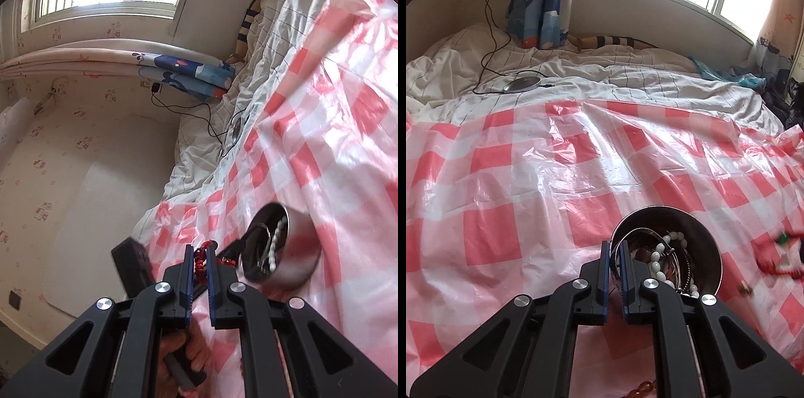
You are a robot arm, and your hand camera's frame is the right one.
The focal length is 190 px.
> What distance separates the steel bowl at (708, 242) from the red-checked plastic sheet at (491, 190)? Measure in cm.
Best guess: 21.8cm.
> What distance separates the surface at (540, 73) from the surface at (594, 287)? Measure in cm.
Best guess: 54.6cm.
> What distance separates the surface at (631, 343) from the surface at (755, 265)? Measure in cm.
Best guess: 17.3cm.
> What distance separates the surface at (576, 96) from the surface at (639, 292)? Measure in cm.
Best guess: 40.9cm.
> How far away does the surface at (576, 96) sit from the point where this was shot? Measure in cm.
It's 37.3cm away.
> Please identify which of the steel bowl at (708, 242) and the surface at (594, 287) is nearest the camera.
The surface at (594, 287) is nearer the lens.
